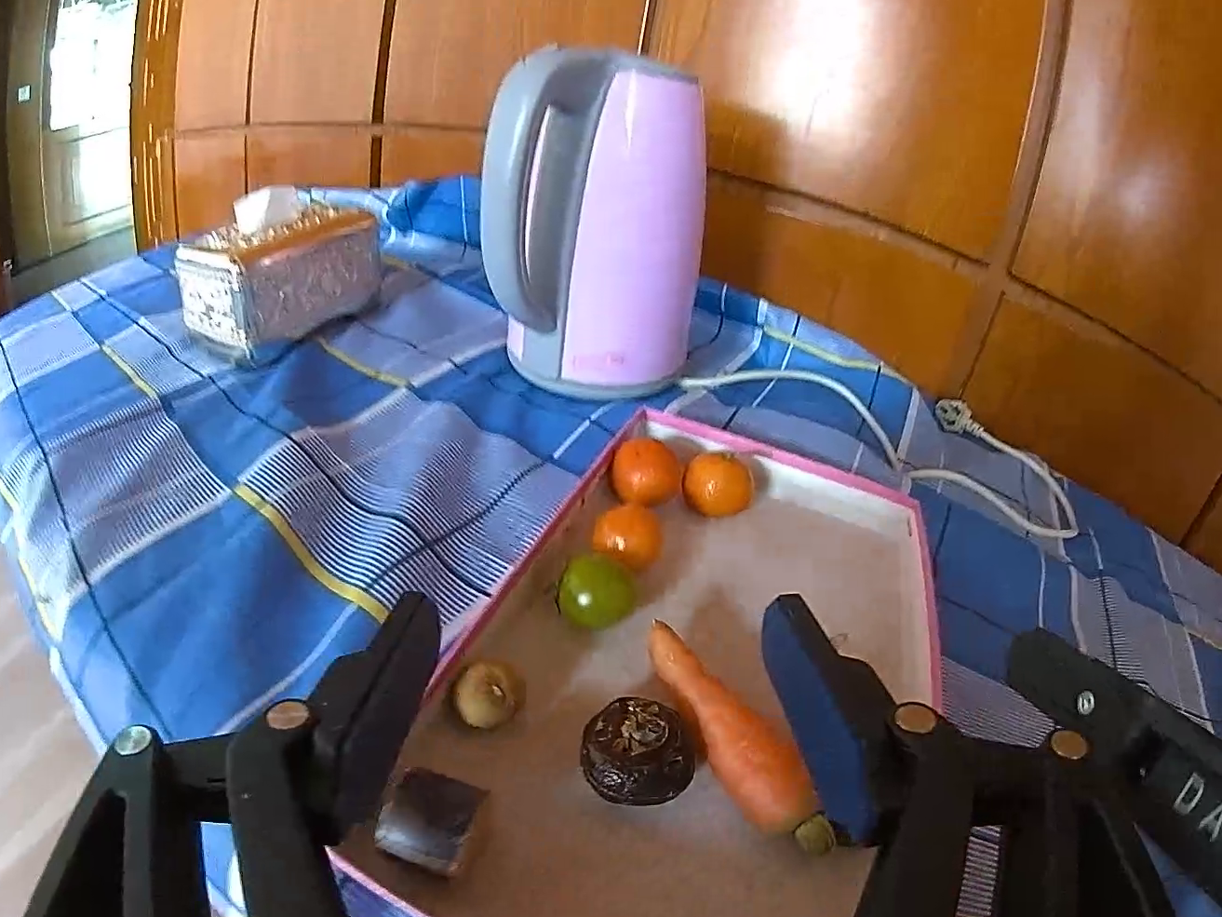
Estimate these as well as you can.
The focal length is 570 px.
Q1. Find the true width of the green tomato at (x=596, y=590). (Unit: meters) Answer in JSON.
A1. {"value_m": 0.033}

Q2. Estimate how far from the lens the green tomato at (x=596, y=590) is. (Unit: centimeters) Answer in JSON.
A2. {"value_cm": 23.4}

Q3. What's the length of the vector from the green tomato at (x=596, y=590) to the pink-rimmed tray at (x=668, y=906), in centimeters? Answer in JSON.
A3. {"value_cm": 13.1}

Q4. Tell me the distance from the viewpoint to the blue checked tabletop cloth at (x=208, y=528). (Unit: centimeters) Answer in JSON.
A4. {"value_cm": 25.4}

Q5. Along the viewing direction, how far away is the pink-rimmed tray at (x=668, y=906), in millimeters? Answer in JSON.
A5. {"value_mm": 145}

